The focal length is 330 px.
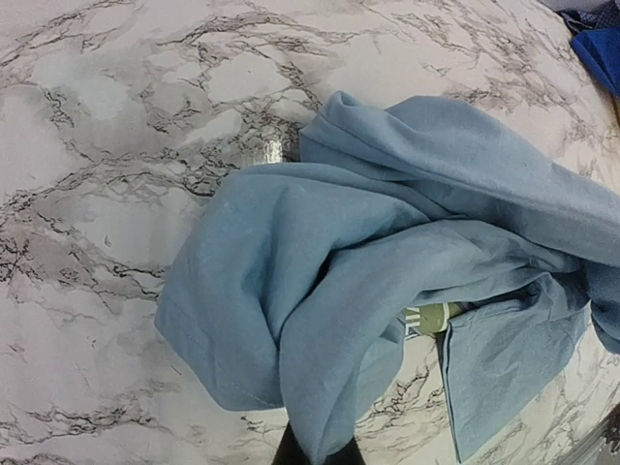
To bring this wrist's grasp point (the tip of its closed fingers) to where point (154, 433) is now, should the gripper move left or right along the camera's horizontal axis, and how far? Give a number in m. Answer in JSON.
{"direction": "left", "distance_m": 0.110}

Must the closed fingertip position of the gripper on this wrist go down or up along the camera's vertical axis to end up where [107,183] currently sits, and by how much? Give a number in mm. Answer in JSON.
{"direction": "up", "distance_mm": 88}

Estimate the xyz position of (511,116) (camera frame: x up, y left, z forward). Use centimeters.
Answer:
(12.8, -20.4, 28.4)

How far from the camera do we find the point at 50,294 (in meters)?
0.162

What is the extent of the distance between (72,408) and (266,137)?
0.763 feet

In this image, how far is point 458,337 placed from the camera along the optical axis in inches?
9.51

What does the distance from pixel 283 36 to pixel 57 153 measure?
183 mm

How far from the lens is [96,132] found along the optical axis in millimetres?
175

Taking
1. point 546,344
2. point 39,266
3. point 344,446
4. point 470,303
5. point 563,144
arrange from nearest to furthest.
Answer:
1. point 344,446
2. point 39,266
3. point 470,303
4. point 546,344
5. point 563,144

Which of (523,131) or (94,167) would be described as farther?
(523,131)

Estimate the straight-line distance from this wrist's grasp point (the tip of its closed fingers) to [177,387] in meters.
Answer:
0.135

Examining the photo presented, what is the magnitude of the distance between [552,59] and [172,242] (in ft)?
1.694

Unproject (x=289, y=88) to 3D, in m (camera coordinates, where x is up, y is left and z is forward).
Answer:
(0.107, 0.019, 0.215)

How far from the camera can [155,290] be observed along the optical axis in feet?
0.604

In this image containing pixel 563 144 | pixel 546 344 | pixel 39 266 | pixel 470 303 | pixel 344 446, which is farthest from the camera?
pixel 563 144

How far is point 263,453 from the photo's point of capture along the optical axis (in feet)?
0.645

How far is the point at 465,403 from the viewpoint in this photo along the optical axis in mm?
249

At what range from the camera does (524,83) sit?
11.79 inches

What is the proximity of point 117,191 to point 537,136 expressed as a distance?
401 mm

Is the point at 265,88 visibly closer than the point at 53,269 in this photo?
No

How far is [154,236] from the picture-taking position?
0.185 metres

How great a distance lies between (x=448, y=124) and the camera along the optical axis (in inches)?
6.80

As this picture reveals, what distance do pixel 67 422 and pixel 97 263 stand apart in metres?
0.120

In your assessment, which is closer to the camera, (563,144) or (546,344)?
(546,344)

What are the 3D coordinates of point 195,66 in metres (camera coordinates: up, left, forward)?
(0.120, 0.084, 0.196)

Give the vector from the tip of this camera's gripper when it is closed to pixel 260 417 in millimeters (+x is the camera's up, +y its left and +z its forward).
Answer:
(-68, 39, 105)

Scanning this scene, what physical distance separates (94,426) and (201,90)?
0.243 meters
